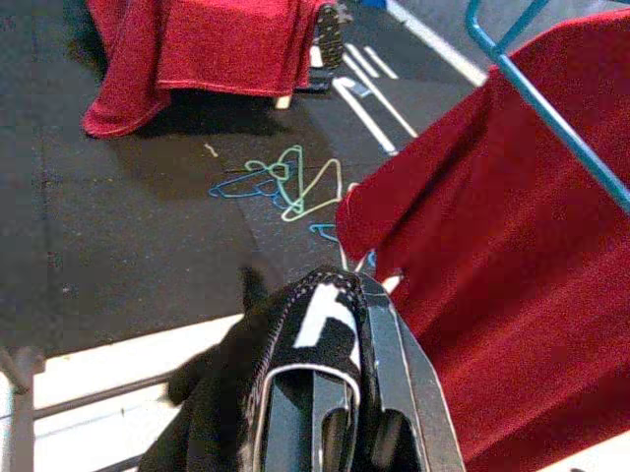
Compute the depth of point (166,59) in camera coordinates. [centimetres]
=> around 93.2 centimetres
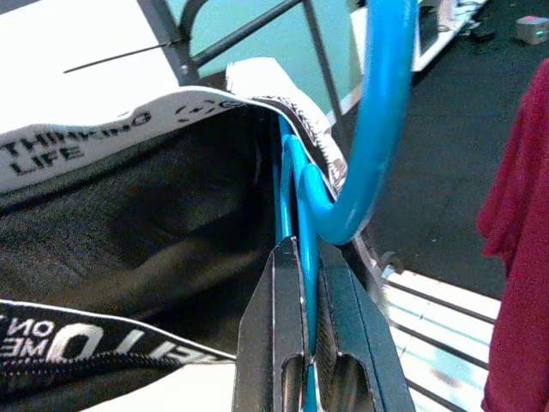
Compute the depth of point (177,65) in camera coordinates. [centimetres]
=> around 41.7 centimetres
